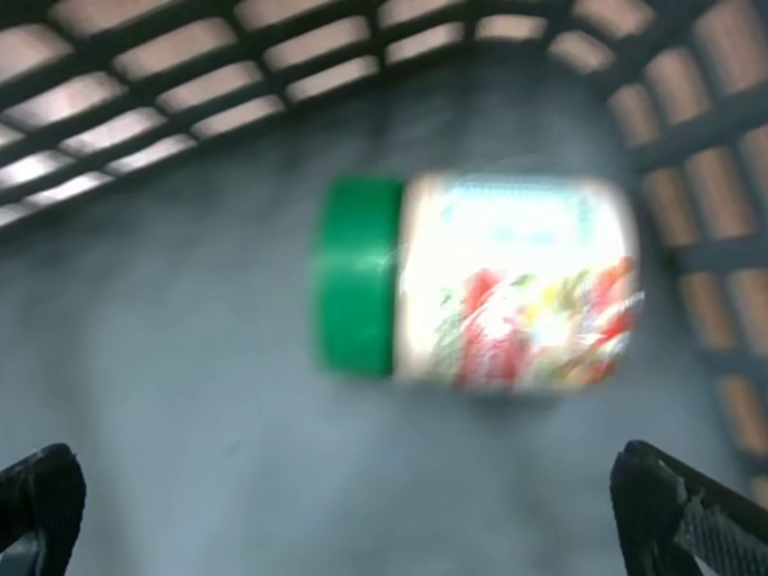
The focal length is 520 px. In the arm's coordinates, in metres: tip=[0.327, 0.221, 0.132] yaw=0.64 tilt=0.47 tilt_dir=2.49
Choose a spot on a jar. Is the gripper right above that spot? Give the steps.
Jar: pixel (480, 296)
Where the gripper would land: (394, 363)
Offset right in the picture ≈ 0.031 m
Offset up in the picture ≈ 0.032 m
Picture right, in the arm's axes = (cos(yaw), sin(yaw)) = (cos(0.64), sin(0.64)) = (0.802, 0.597)
Picture up, in the arm's axes = (-sin(yaw), cos(yaw)) = (-0.597, 0.802)
Move = offset right × picture right + offset up × picture up = 0.031 × (0.802, 0.597) + 0.032 × (-0.597, 0.802) = (0.006, 0.044) m
New position = tip + move = (0.327, 0.221) + (0.006, 0.044) = (0.333, 0.265) m
Distance to move = √(0.006² + 0.044²) = 0.044 m
Lined up (within 0.02 m)? 0.044 ≥ 0.02, so no
